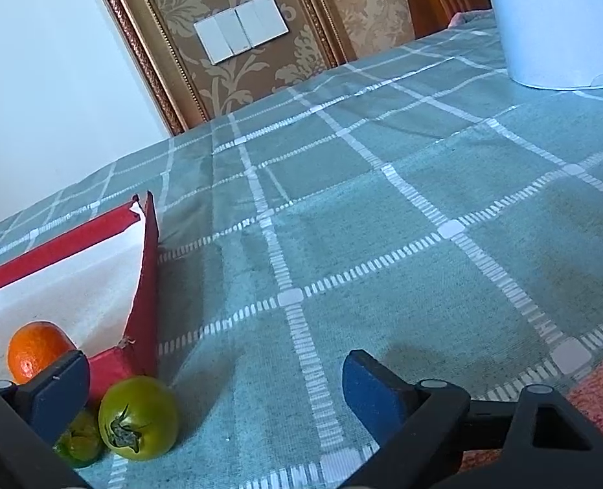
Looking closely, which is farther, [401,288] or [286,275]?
[286,275]

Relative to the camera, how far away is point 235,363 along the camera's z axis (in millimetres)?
212

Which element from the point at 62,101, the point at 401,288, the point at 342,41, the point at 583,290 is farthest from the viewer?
the point at 342,41

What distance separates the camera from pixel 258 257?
286 mm

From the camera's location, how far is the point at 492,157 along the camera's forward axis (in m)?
0.29

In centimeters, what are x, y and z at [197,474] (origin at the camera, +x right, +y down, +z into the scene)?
(-3.6, 8.6, 16.3)

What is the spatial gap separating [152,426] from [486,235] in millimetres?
175

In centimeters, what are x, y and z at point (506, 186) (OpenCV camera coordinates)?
(11.8, -3.2, 25.8)

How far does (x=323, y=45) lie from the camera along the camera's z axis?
37.22 inches

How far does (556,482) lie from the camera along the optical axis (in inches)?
2.30

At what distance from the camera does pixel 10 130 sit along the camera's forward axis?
31.54 inches

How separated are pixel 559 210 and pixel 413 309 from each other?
9.7 centimetres

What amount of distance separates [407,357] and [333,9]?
0.96 metres

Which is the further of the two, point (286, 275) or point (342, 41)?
point (342, 41)

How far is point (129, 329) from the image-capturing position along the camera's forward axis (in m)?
0.20

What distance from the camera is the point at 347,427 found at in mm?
164

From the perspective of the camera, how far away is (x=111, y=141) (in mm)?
896

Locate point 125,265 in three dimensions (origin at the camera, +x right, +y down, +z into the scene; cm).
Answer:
(-12.6, 1.5, 33.4)

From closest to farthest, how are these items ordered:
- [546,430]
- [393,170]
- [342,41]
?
[546,430] → [393,170] → [342,41]

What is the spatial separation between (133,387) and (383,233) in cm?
15.5

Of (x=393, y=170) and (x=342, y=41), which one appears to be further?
(x=342, y=41)

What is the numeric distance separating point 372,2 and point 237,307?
99.3 centimetres

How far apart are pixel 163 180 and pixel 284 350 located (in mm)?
335
